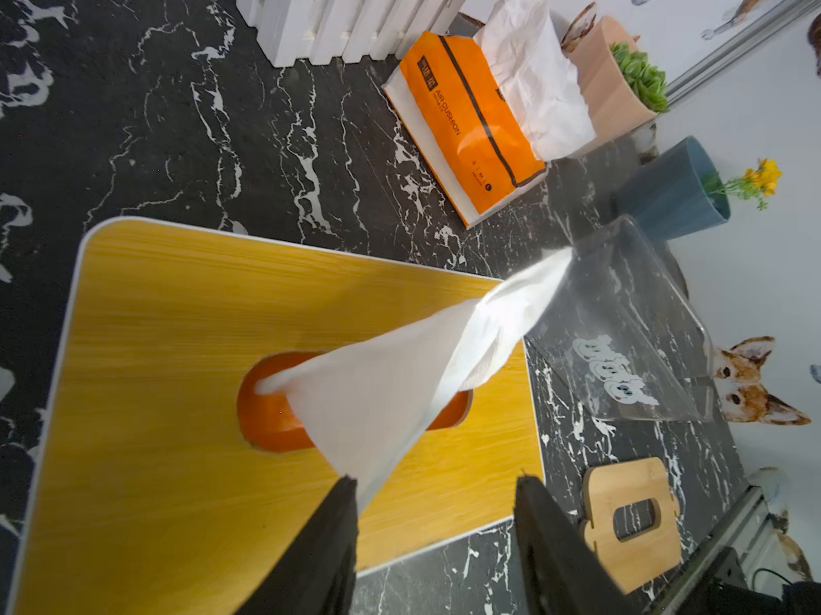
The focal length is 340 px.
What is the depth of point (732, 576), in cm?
46.2
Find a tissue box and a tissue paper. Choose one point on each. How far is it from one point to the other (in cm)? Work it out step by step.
Tissue box: at (440, 88), depth ≈ 30.7 cm
Tissue paper: at (536, 75), depth ≈ 30.5 cm
Gap in the image plane ≈ 8.6 cm
Depth gap = 30.7 - 30.5 = 0.2 cm
Distance = sqrt(gap in the image plane^2 + depth gap^2) = sqrt(8.6^2 + 0.2^2) = 8.6 cm
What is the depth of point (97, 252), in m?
0.115
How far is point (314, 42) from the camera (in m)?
0.289
